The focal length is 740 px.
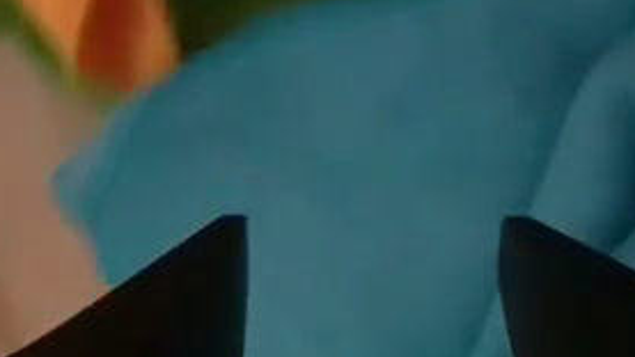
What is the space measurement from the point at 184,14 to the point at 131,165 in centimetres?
4.6

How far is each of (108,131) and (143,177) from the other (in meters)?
0.014

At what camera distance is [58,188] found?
194 millimetres

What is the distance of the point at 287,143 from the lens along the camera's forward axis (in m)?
0.175

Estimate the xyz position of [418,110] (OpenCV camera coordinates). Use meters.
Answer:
(0.023, -0.016, 0.169)

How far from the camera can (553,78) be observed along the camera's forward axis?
0.529ft

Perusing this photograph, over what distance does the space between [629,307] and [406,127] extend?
0.099 metres

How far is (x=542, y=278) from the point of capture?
0.298 feet

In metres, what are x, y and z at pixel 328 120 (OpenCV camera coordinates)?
(0.003, -0.014, 0.171)

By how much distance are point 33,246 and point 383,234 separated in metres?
0.096

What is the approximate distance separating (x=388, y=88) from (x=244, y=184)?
0.143 ft

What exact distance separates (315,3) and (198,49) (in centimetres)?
2.7

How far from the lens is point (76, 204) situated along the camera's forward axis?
0.625 ft

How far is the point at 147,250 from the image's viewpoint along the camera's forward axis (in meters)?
0.193

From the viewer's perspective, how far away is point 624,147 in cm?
15.2

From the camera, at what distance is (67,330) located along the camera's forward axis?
69 mm

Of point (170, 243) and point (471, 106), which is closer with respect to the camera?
point (471, 106)

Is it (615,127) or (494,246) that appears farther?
(494,246)

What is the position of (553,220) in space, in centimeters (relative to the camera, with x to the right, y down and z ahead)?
(5.2, 0.9, 16.4)

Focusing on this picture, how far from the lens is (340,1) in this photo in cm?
15.3
